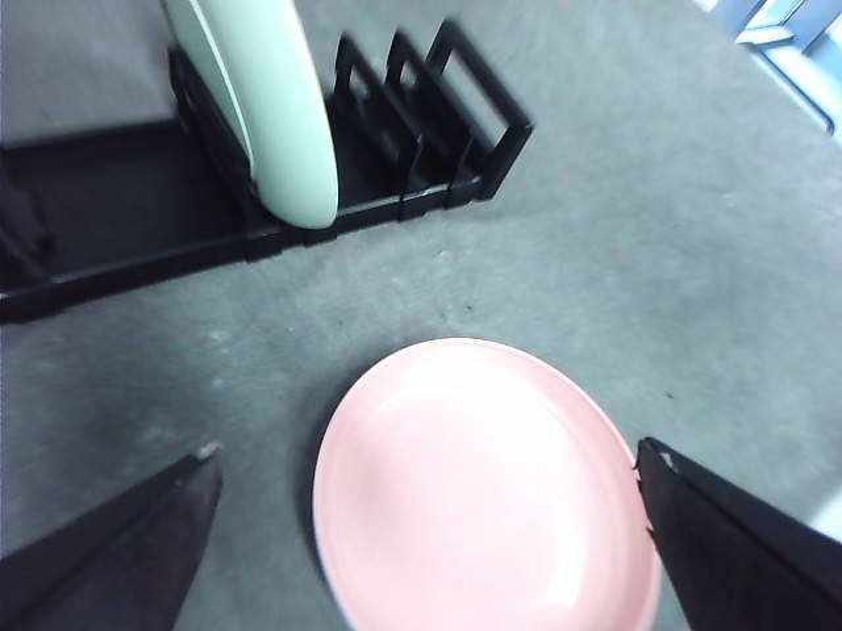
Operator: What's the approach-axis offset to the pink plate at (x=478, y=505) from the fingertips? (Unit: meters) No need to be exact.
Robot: 0.19 meters.
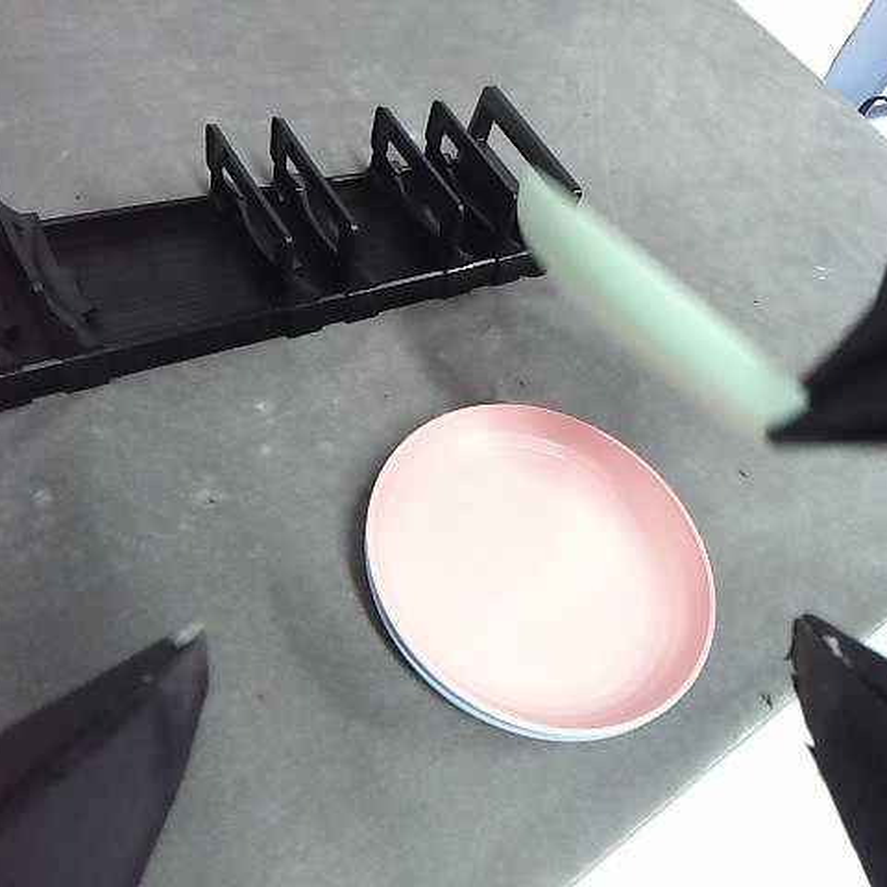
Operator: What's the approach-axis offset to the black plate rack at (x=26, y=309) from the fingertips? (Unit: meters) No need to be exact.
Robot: 0.36 meters.
